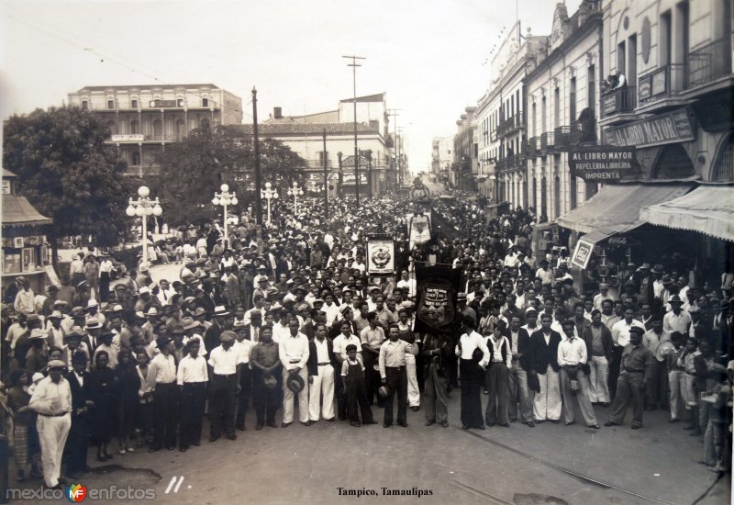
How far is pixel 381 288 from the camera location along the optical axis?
46.0 ft

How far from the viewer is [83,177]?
14.7 metres

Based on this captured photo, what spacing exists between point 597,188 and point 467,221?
9.09m

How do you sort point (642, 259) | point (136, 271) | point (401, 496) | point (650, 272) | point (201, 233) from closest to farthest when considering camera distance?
point (401, 496)
point (650, 272)
point (642, 259)
point (136, 271)
point (201, 233)

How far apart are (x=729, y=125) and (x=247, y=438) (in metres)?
9.64

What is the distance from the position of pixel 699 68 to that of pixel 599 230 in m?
3.81

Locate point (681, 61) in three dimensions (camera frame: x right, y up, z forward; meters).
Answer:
(6.53, 3.97, 12.95)

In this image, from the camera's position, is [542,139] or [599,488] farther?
[542,139]

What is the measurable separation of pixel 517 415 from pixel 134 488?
5165 mm

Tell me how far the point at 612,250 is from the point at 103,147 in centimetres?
1314

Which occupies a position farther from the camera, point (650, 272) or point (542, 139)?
point (542, 139)

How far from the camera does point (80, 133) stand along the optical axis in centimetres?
1513

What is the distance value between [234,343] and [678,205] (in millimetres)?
8171

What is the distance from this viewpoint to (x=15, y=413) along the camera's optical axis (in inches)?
289

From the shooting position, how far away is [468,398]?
28.3ft

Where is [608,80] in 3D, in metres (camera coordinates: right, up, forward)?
(6.23, 4.43, 16.05)

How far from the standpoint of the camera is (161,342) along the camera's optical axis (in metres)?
8.27

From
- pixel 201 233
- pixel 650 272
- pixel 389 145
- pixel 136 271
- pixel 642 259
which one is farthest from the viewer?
pixel 389 145

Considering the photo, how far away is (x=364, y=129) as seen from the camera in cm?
4078

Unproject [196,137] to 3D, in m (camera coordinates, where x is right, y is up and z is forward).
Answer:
(-6.74, 4.56, 24.66)

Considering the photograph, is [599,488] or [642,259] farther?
[642,259]

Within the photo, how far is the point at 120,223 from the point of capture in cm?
1659

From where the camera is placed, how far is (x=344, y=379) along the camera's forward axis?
9.08 meters
